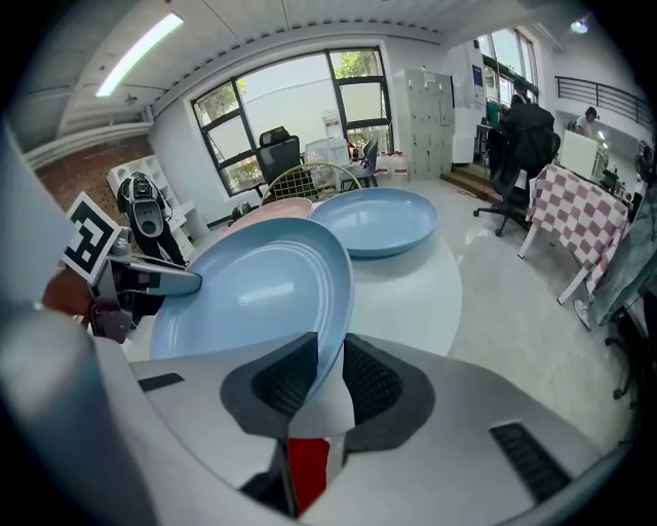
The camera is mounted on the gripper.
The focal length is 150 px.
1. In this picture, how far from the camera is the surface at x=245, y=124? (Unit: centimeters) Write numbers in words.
Two hundred ten centimetres
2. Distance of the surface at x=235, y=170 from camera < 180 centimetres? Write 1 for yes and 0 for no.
0
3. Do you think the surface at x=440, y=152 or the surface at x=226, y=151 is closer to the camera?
The surface at x=440, y=152
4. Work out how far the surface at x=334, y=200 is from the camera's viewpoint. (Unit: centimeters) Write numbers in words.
Thirty-seven centimetres
